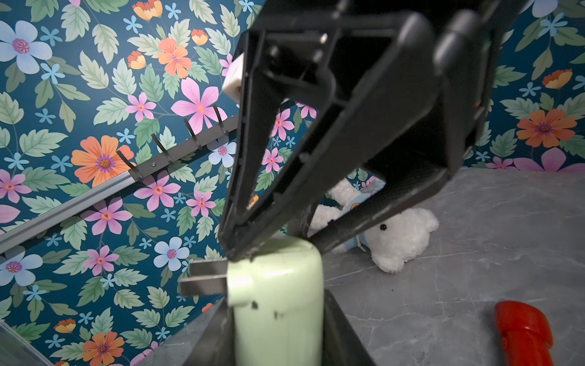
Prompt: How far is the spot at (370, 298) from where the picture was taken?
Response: 39.5 centimeters

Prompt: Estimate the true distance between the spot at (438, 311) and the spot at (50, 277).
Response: 78.4 centimeters

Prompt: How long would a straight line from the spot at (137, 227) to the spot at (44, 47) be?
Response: 38.7 centimeters

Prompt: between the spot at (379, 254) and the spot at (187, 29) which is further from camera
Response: the spot at (187, 29)

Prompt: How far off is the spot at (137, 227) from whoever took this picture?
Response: 51.1 centimeters

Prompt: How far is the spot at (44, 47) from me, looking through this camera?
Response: 40.4 centimeters

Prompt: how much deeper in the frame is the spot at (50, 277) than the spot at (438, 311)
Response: 12.8 centimeters

